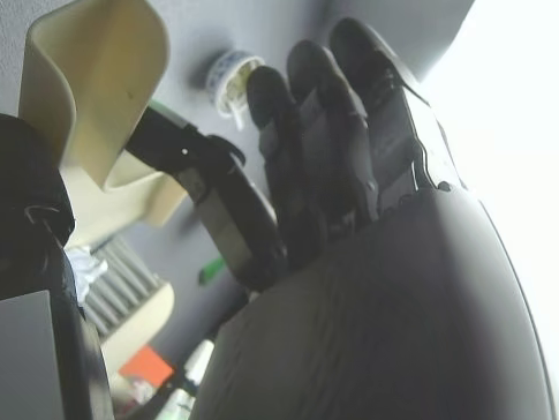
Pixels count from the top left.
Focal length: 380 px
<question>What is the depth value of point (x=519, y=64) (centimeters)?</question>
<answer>Its depth is about 26.4cm.</answer>
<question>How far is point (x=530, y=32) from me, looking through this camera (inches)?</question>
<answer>Close to 9.7in.</answer>
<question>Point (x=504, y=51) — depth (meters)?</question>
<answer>About 0.262m from the camera.</answer>
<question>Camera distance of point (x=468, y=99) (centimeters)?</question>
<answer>About 30.2cm from the camera.</answer>
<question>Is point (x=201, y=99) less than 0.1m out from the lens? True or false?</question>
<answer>false</answer>
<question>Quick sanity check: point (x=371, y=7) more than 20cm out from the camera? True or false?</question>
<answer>true</answer>
